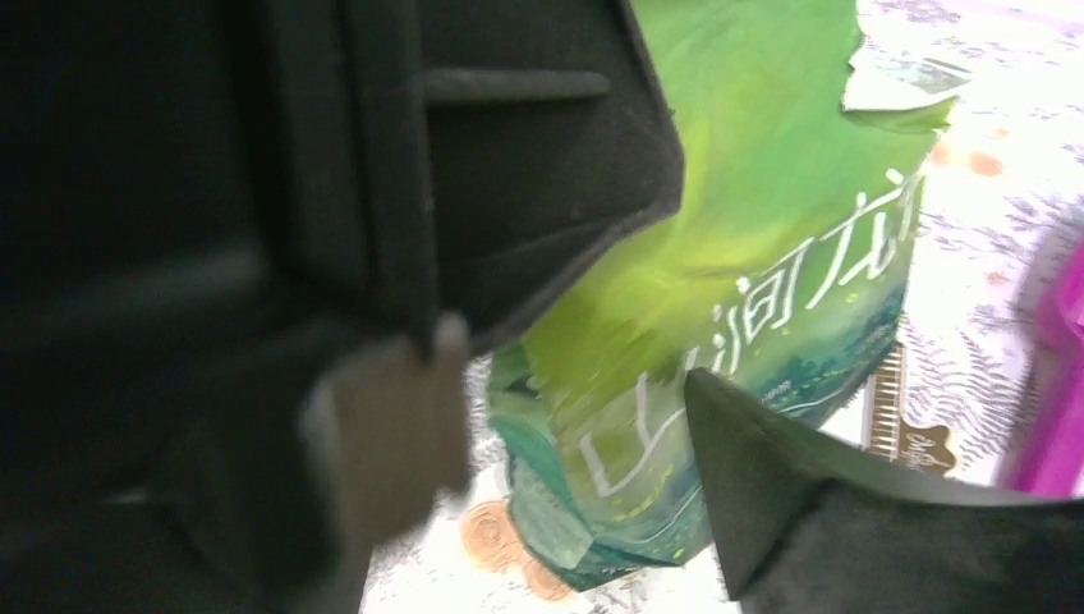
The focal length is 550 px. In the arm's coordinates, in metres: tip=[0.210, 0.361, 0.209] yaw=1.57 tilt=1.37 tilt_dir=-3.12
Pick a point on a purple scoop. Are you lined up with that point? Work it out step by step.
Purple scoop: at (1051, 454)
Where the gripper would land if it went straight down: (544, 381)
Gap right in the picture ≈ 0.247 m
Gap up in the picture ≈ 0.017 m, after correcting for the viewing angle (in raw pixels, the point is below the landing spot)
Picture right, in the arm's axes = (cos(yaw), sin(yaw)) = (cos(1.57), sin(1.57)) = (0.001, 1.000)
Picture up, in the arm's axes = (-sin(yaw), cos(yaw)) = (-1.000, 0.001)
Move = gap right · picture right + gap up · picture up = 0.247 · (0.001, 1.000) + 0.017 · (-1.000, 0.001) = (-0.017, 0.247) m
Target = tip + move = (0.210, 0.361) + (-0.017, 0.247) = (0.193, 0.608) m
Distance to move = √((-0.017)² + 0.247²) = 0.248 m
Lined up (within 0.02 m)? 0.248 ≥ 0.02, so no
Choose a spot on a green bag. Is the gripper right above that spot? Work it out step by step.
Green bag: at (818, 175)
Where the gripper would land if it went straight down: (544, 381)
Gap right in the picture ≈ 0.076 m
Gap up in the picture ≈ 0.049 m
Picture right, in the arm's axes = (cos(yaw), sin(yaw)) = (cos(1.57), sin(1.57)) = (0.001, 1.000)
Picture up, in the arm's axes = (-sin(yaw), cos(yaw)) = (-1.000, 0.001)
Move = gap right · picture right + gap up · picture up = 0.076 · (0.001, 1.000) + 0.049 · (-1.000, 0.001) = (-0.049, 0.076) m
Target = tip + move = (0.210, 0.361) + (-0.049, 0.076) = (0.161, 0.437) m
Distance to move = √((-0.049)² + 0.076²) = 0.090 m
Lined up (within 0.02 m)? 0.090 ≥ 0.02, so no
